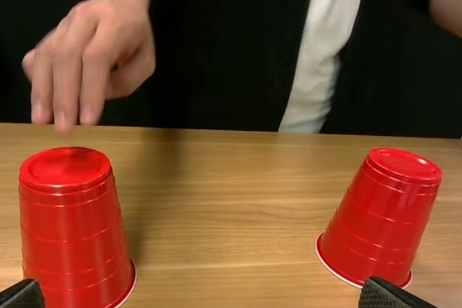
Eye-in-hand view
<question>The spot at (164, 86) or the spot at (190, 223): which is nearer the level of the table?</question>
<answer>spot at (190, 223)</answer>
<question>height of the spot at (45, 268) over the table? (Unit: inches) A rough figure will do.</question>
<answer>2</answer>
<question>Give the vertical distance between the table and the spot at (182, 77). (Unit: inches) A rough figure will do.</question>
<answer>3</answer>
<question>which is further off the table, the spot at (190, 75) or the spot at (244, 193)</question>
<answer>spot at (190, 75)</answer>
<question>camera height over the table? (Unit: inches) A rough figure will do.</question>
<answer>9</answer>
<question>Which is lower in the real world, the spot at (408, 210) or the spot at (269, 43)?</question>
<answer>spot at (408, 210)</answer>
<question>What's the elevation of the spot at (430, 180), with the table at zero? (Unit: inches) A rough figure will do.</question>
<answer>4</answer>
